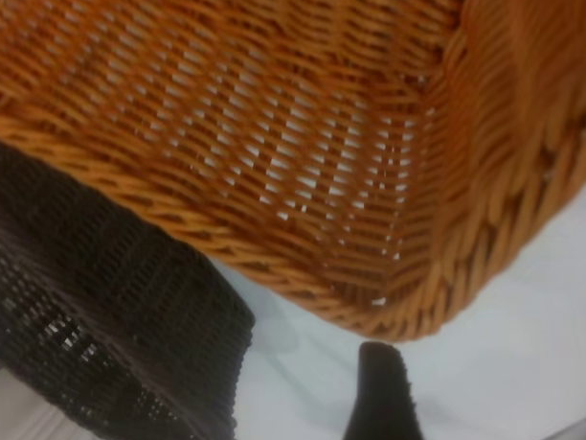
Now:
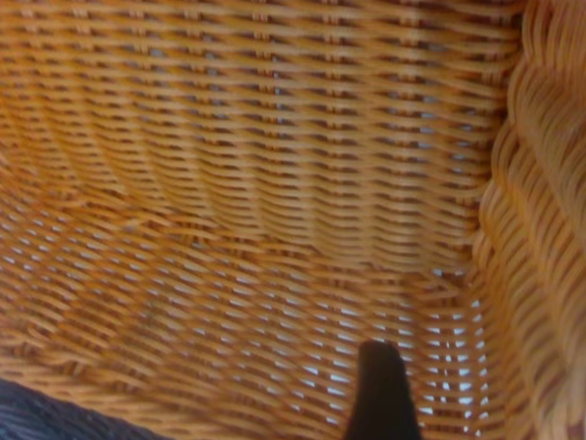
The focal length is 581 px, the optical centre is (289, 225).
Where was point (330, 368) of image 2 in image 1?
[273, 153]
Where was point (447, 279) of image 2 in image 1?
[409, 83]
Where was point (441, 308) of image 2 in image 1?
[396, 113]
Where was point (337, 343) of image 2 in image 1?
[284, 130]
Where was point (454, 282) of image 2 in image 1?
[415, 87]
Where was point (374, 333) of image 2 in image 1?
[324, 127]
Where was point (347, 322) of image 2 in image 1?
[298, 111]
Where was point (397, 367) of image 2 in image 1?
on the gripper
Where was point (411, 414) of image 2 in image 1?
on the gripper
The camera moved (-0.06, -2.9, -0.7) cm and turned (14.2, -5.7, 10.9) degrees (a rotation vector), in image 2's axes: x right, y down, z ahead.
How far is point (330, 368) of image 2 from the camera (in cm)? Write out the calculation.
In image 1: (273, 153)
Lens distortion: small
Corrected for the turn = (273, 153) rotated by (-14.2, 5.7, -10.9) degrees = (331, 296)
Disparity in y = 296 - 368 = -72 px
Pixels from centre = 296 - 225 = 71 px
Depth = (focal length * move down - pixels from centre * move ahead) / disparity = (581 * (-2.9) - 71 * (-0.7)) / (-72) = (-1684.9 - (-49.7)) / (-72) = -1635.2 / (-72) = 22.7 cm
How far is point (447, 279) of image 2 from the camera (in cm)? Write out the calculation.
In image 1: (409, 83)
Lens distortion: small
Corrected for the turn = (409, 83) rotated by (-14.2, 5.7, -10.9) degrees = (450, 202)
Disparity in y = 202 - 279 = -77 px
Pixels from centre = 202 - 225 = -23 px
Depth = (focal length * move down - pixels from centre * move ahead) / disparity = (581 * (-2.9) - (-23) * (-0.7)) / (-77) = (-1684.9 - 16.1) / (-77) = -1701 / (-77) = 22.1 cm
